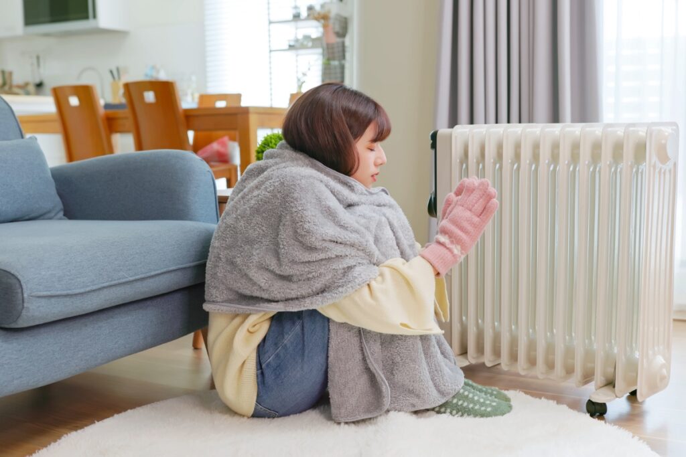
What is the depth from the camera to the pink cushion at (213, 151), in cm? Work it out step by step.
Edges: (196, 153), (230, 153)
True size parallel to the image plane ≈ 19.3 cm
Apparent size = 230 − 196 = 34 px
Focal length ≈ 680 px
Distance = focal length × true size ÷ apparent size = 680 × 19.3 ÷ 34 = 386.0 cm
